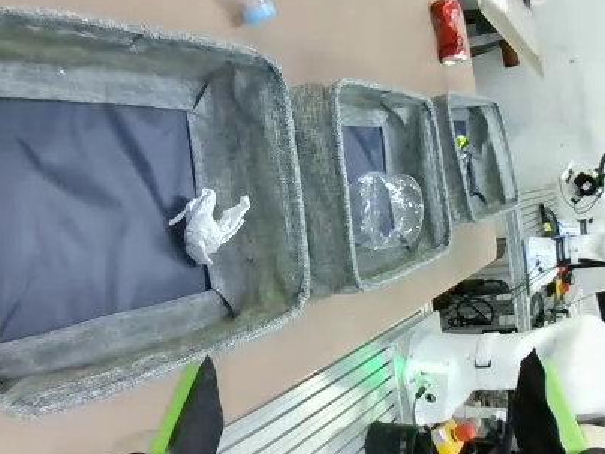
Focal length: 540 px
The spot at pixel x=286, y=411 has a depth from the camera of 2.5ft.
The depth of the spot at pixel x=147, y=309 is 1.4ft.
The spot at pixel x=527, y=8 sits 8.9ft from the camera.
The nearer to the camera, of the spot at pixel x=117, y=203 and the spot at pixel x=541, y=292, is the spot at pixel x=117, y=203.
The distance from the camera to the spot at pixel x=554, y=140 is 10.8ft.
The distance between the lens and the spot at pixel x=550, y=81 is 10.7ft.
